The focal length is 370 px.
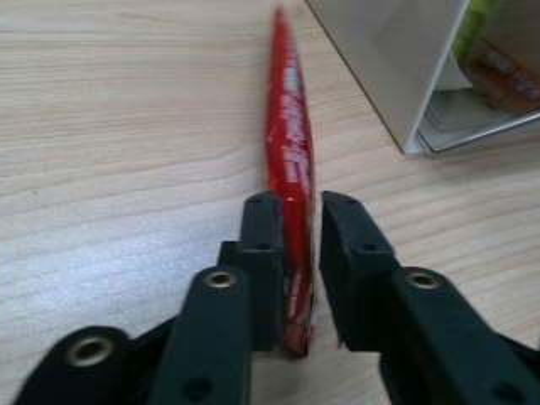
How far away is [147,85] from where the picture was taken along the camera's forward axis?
15.6 cm

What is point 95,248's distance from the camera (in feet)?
0.374

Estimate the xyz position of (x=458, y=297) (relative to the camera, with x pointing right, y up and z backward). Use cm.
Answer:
(3.3, -1.7, -6.4)

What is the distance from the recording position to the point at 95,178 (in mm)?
127

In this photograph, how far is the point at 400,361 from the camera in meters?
0.066

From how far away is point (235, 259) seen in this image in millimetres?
74

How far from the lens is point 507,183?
0.160 meters

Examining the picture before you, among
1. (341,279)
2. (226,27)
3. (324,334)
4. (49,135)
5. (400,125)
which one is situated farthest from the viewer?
(226,27)

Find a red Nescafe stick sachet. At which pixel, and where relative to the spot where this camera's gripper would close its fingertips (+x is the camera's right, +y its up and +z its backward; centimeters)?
(289,144), offset (-0.1, 2.6, -0.2)

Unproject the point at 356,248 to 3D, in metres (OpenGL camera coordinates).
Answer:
(0.018, -0.010, -0.076)

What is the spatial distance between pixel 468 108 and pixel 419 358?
11.8 centimetres

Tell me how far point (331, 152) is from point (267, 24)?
9.0cm

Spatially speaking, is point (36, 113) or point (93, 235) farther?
point (36, 113)

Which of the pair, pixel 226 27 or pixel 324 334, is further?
pixel 226 27

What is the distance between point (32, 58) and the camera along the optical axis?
0.152 metres

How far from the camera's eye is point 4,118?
0.438 feet

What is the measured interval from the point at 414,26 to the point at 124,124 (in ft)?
0.384

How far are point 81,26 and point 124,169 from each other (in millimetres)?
88
